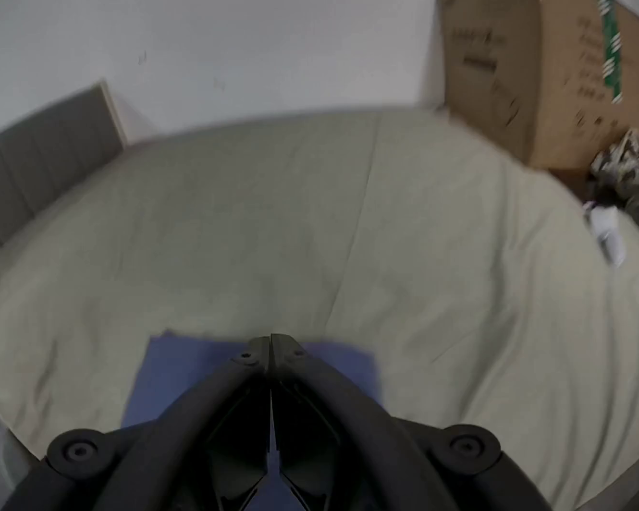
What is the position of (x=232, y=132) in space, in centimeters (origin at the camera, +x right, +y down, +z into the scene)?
(-28.0, -40.4, 80.6)

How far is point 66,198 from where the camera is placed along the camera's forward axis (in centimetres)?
60.7

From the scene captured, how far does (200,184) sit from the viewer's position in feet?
1.754

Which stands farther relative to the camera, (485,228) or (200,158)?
(200,158)

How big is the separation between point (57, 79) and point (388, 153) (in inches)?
69.33

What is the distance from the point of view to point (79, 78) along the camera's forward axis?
814 mm

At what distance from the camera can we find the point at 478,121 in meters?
0.730

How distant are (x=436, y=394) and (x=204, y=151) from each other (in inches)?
30.43

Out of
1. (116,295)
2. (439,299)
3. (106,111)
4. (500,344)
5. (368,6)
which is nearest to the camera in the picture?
(500,344)

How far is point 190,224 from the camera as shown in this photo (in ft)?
1.406

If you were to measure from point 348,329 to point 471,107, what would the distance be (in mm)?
904

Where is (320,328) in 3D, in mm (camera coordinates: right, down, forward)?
(2, 76, 278)

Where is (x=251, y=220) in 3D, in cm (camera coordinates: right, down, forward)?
(-10.9, -5.6, 42.4)

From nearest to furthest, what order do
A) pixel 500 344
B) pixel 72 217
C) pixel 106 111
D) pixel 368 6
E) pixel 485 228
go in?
pixel 500 344
pixel 485 228
pixel 72 217
pixel 368 6
pixel 106 111

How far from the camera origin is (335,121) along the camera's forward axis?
76.7cm

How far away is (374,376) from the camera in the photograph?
0.774 feet

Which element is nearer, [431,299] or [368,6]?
[431,299]

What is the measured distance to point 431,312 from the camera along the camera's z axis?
280mm

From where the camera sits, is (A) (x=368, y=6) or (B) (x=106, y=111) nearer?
(A) (x=368, y=6)

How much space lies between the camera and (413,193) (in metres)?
0.445

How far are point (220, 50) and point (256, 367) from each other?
117.5cm

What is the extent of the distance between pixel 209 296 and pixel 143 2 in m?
1.274

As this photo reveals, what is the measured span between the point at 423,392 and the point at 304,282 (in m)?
0.180
